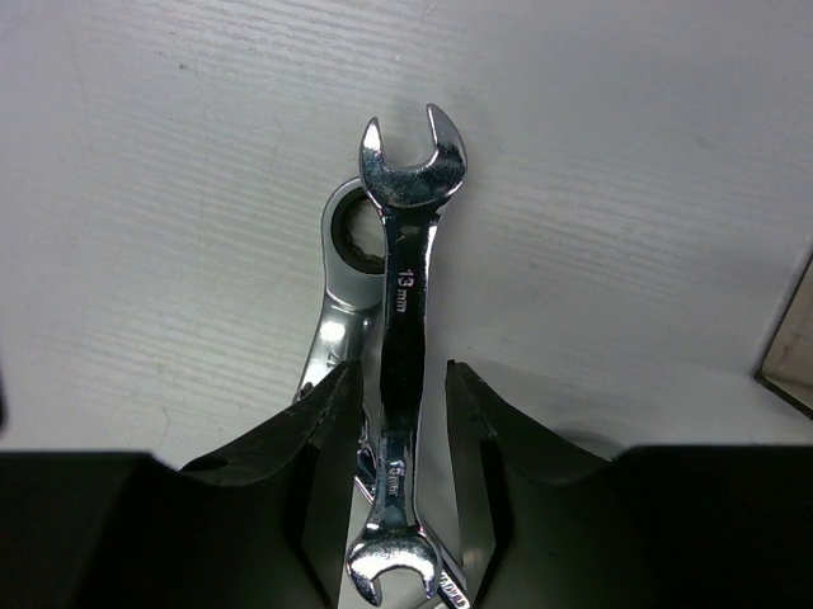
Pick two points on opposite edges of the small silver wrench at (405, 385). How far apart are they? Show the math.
Actual size ≈ 12.6 cm
Edge pixels: (400, 567), (412, 166)
Size in pixels = √((412 - 400)² + (567 - 166)²) = 401 px
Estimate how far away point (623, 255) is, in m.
0.153
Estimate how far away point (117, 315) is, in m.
0.165
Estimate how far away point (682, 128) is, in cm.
14.2
